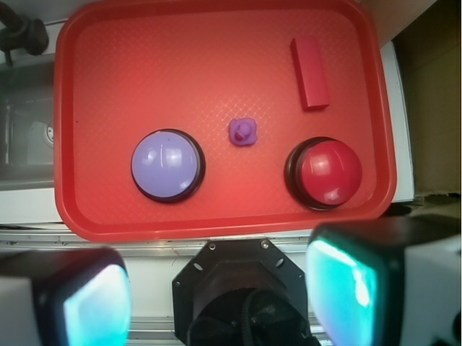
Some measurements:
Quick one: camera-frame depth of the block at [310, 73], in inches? 11.2 in.
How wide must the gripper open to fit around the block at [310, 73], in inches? 1.3 in.
